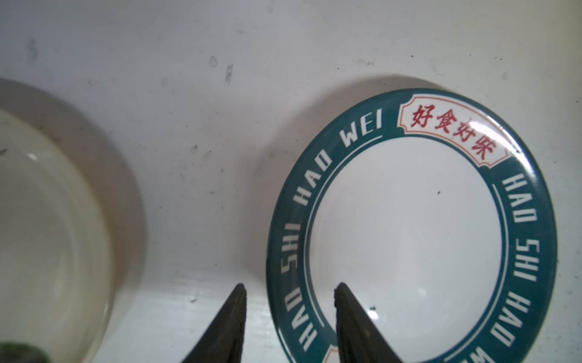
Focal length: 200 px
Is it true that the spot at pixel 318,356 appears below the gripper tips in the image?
Yes.
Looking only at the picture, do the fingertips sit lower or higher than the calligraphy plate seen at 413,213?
The fingertips are lower in the picture.
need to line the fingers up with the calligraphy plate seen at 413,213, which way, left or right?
Hmm, right.
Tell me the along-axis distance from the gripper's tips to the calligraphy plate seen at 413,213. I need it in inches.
Looks like 1.8in.
